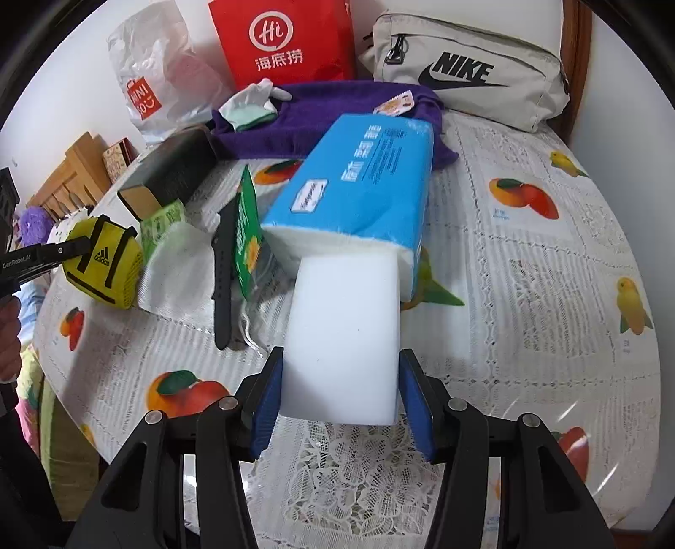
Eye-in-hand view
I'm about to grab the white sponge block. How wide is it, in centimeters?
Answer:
5.0
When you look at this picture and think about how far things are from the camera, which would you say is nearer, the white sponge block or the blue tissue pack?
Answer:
white sponge block
